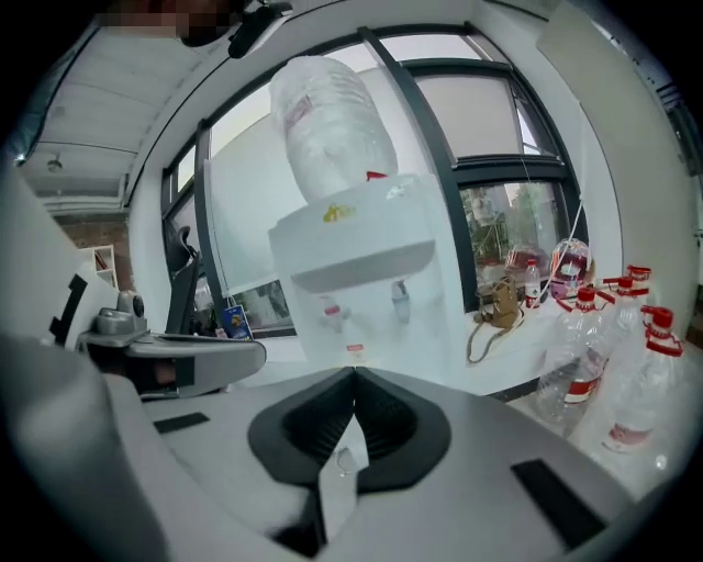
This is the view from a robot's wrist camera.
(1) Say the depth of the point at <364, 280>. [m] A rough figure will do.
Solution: 0.29 m
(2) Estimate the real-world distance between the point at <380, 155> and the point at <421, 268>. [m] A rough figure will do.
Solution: 0.24 m
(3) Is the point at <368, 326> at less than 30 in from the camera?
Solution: Yes
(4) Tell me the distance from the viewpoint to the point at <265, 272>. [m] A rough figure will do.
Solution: 1.07 m
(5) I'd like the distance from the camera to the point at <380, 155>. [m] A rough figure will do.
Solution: 0.28 m
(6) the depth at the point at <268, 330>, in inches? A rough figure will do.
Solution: 42 in
